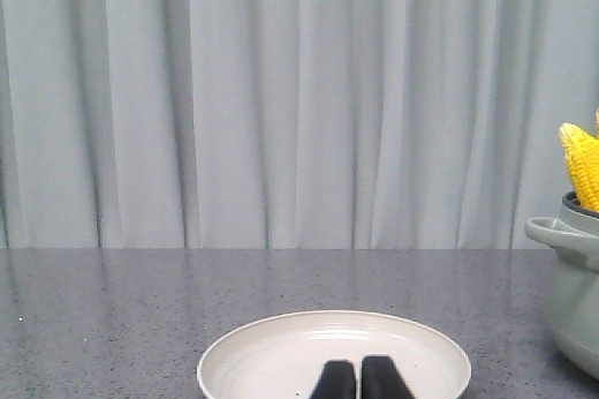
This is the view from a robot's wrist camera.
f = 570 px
Operator: How far would the fingers have to move in a straight line to touch the white plate seen at (289,359) (cm)?
Robot: 34.9 centimeters
